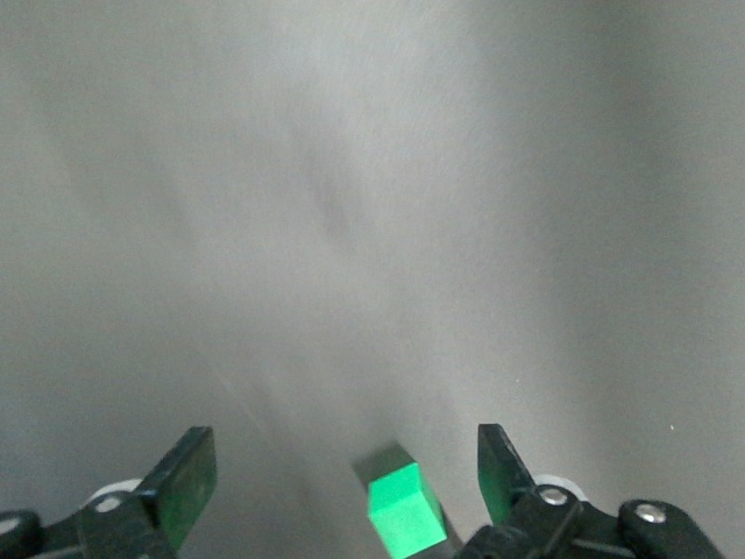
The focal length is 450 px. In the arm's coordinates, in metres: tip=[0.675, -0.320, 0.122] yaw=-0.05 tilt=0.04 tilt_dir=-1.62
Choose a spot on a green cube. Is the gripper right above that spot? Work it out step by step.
Green cube: pixel (405, 508)
Going straight down, the gripper lands at: (360, 357)
Gap right in the picture ≈ 0.026 m
Gap up in the picture ≈ -0.086 m
Picture right, in the arm's axes = (cos(yaw), sin(yaw)) = (cos(-0.05), sin(-0.05)) = (0.999, -0.050)
Picture up, in the arm's axes = (-sin(yaw), cos(yaw)) = (0.050, 0.999)
Move = gap right · picture right + gap up · picture up = 0.026 · (0.999, -0.050) + (-0.086) · (0.050, 0.999) = (0.022, -0.087) m
Target = tip + move = (0.675, -0.320) + (0.022, -0.087) = (0.697, -0.407) m
Distance to move = √(0.022² + (-0.087)²) = 0.090 m
Lined up (within 0.02 m)? 0.090 ≥ 0.02, so no
